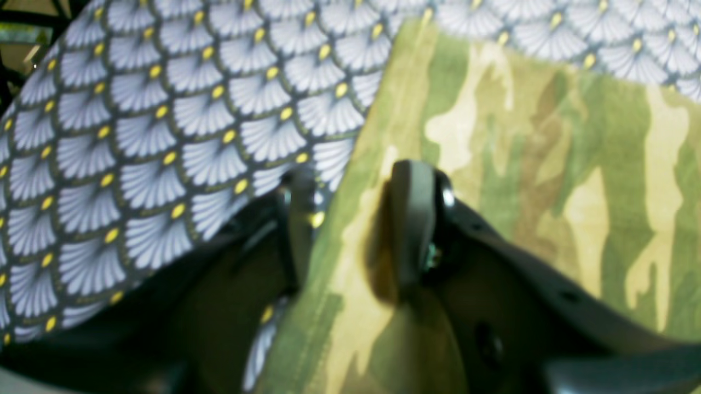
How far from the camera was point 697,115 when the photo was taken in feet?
0.395

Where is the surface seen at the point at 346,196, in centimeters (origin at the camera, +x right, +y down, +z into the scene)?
(-0.4, -0.2, 12.3)

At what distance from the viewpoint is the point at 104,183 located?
13.7 cm

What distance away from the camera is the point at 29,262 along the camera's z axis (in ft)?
0.415

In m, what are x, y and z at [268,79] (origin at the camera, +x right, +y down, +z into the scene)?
(-0.044, -0.061, 0.150)

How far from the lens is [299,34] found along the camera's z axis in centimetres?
15.8

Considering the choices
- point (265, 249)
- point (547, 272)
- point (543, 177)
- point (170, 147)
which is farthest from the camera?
point (170, 147)

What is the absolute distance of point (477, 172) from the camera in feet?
0.393

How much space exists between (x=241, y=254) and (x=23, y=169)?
155mm

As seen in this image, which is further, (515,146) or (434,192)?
(515,146)

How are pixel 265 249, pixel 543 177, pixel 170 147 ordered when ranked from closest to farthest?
pixel 265 249, pixel 543 177, pixel 170 147

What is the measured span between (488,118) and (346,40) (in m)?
0.082

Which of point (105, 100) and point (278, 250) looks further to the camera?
point (105, 100)

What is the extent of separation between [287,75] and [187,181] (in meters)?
0.070

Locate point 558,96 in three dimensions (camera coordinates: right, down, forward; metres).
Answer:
(0.088, -0.045, 0.128)

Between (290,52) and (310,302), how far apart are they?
12.4cm

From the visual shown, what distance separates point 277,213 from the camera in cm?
8.8

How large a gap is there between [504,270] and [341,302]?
0.199ft

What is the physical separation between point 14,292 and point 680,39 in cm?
31.7

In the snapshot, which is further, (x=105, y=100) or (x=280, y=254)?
(x=105, y=100)

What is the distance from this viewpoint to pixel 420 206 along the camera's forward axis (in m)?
0.090

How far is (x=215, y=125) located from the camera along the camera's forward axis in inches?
5.62

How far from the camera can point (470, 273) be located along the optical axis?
0.078 meters
